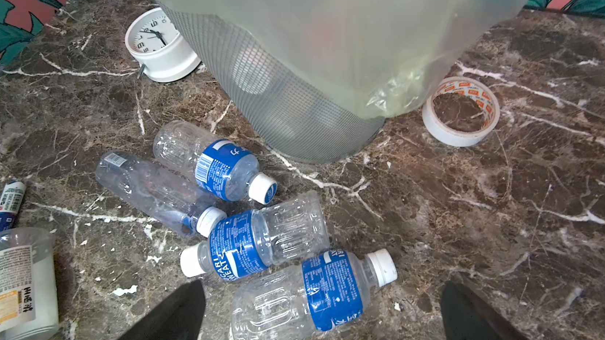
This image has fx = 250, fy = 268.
If every pixel's y is replaced by the image height minus y, which side of the tape roll at column 463, row 86 does the blue-labelled bottle at column 256, row 239 land on, right or left? Left
If you extend the line from the white-labelled bottle at column 191, row 150 through the tape roll at column 463, row 86 beyond the tape roll at column 463, row 86, does it keep heading right or left horizontally? Right
If a waterline drawn on the image rose steadily from its bottom edge, which of the blue-labelled bottle at column 256, row 239 or the white-labelled bottle at column 191, row 150 would it reach last? The white-labelled bottle
If you cut the picture in two and binned the half with the white-labelled bottle at column 191, row 150, which half, left or right, did you bin? Left
